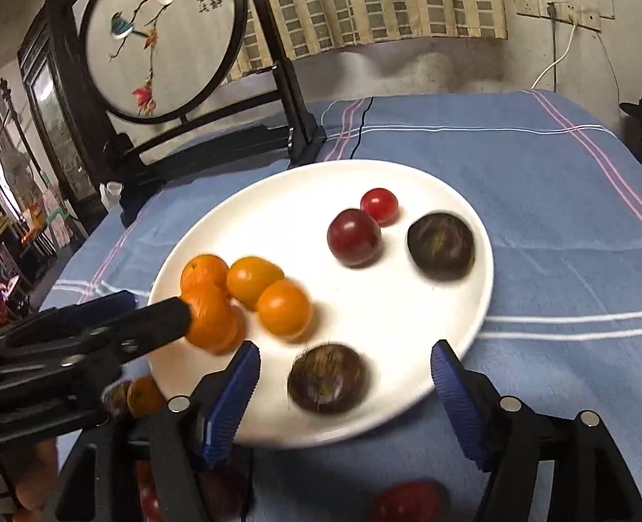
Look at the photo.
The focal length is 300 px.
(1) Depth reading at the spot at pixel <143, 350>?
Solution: approx. 4.0 inches
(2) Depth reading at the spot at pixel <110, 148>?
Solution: approx. 15.9 inches
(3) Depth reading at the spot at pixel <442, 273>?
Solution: approx. 6.8 inches
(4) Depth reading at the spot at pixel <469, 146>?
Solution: approx. 12.2 inches
